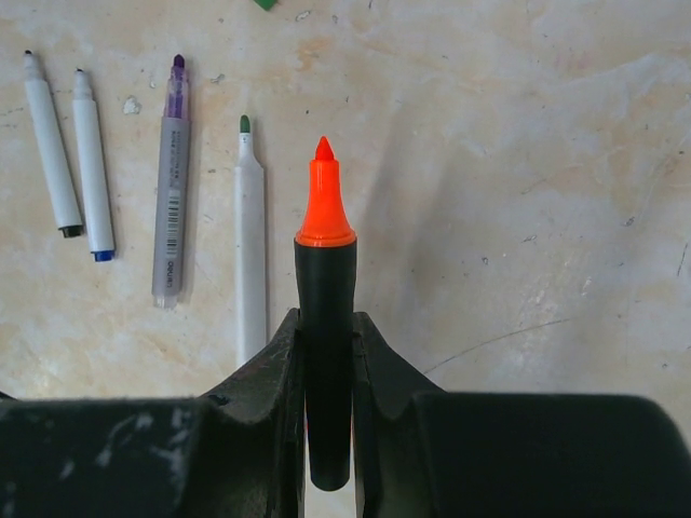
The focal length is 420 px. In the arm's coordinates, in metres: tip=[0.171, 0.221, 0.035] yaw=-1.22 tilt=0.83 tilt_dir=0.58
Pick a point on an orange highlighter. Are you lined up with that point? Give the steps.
Orange highlighter: at (325, 240)
Spot straight below the gripper: (350, 307)
Error right in the picture ≈ 0.008 m (measured parallel to the ground, though from here the point appears left of the landing spot)
Error up in the picture ≈ 0.029 m
Picture right, in the arm's axes = (cos(yaw), sin(yaw)) = (cos(-1.22), sin(-1.22)) = (0.344, -0.939)
Picture up, in the arm's axes = (-sin(yaw), cos(yaw)) = (0.939, 0.344)
Move = error right * picture right + error up * picture up = 0.008 * (0.344, -0.939) + 0.029 * (0.939, 0.344) = (0.030, 0.002) m
Target = tip + move = (0.171, 0.221) + (0.030, 0.002) = (0.201, 0.223) m
Length of the move = sqrt(0.030^2 + 0.002^2) = 0.030 m
Lined up (within 0.02 m)? 0.030 >= 0.02, so no
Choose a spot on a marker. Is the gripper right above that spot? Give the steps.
Marker: at (66, 210)
Spot straight below the gripper: (350, 307)
Error right in the picture ≈ -0.130 m
Error up in the picture ≈ 0.039 m
Picture right, in the arm's axes = (cos(yaw), sin(yaw)) = (cos(-1.22), sin(-1.22)) = (0.344, -0.939)
Picture up, in the arm's axes = (-sin(yaw), cos(yaw)) = (0.939, 0.344)
Move = error right * picture right + error up * picture up = -0.130 * (0.344, -0.939) + 0.039 * (0.939, 0.344) = (-0.008, 0.135) m
Target = tip + move = (0.171, 0.221) + (-0.008, 0.135) = (0.163, 0.356) m
Length of the move = sqrt((-0.008)^2 + 0.135^2) = 0.135 m
Lined up (within 0.02 m)? 0.135 >= 0.02, so no
